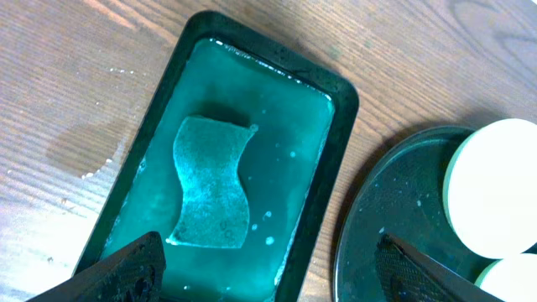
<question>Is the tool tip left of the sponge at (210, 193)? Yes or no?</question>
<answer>no</answer>
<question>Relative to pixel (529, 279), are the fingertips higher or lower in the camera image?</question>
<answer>higher</answer>
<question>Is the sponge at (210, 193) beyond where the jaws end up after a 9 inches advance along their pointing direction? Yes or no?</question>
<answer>no</answer>
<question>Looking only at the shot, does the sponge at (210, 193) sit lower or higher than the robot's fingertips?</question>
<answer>higher</answer>
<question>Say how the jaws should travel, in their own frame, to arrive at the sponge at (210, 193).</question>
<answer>left by 2.1 inches, down by 2.8 inches, forward by 5.3 inches</answer>
